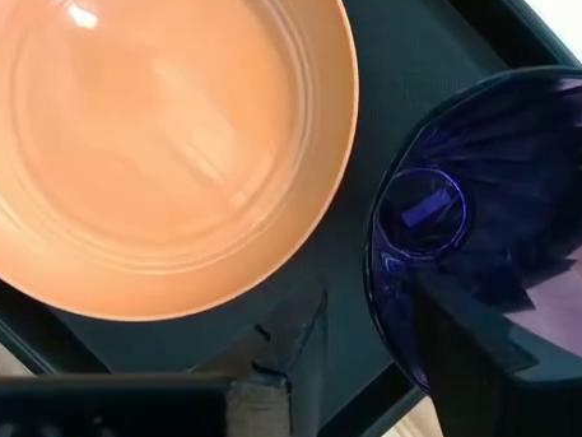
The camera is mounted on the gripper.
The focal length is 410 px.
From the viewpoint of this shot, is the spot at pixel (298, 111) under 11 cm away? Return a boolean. False
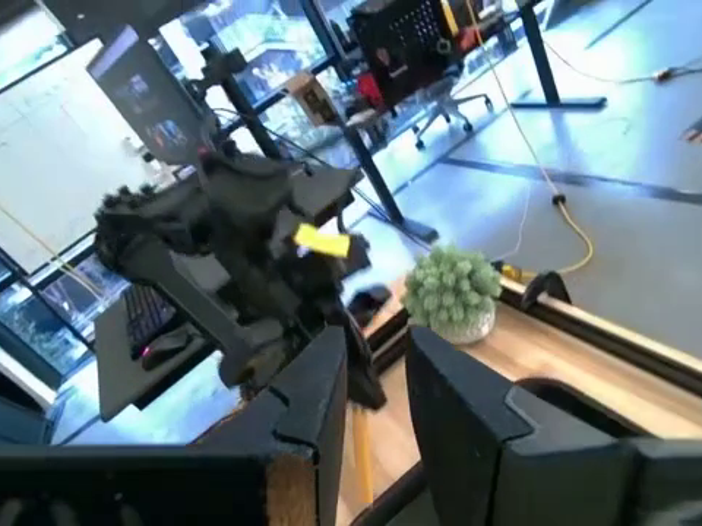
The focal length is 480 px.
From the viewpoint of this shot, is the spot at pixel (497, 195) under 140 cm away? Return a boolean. False
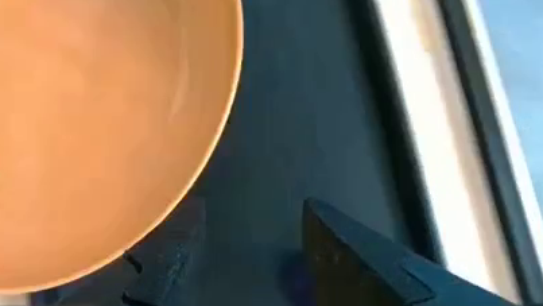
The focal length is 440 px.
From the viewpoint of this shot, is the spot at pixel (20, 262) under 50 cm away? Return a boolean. True
